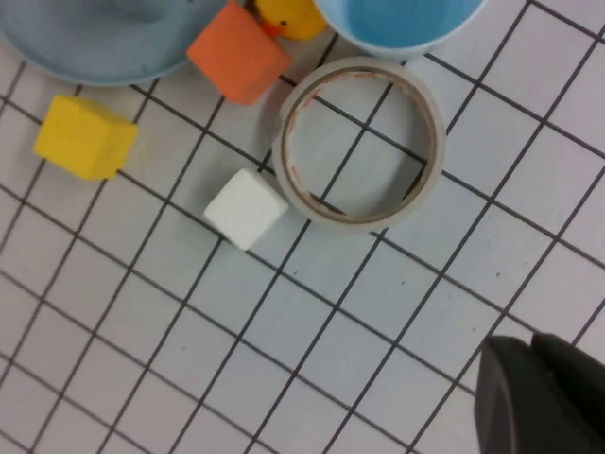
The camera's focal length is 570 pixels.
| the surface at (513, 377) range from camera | 94 mm. |
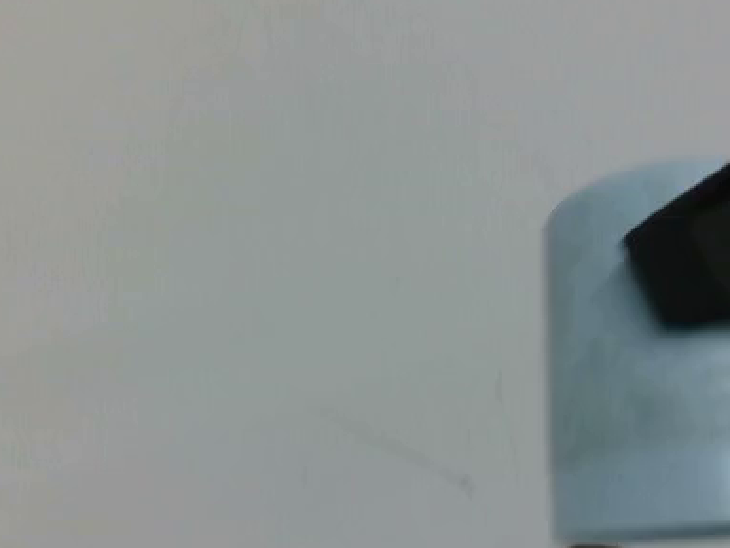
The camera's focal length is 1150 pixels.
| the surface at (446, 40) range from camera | 575 mm. |
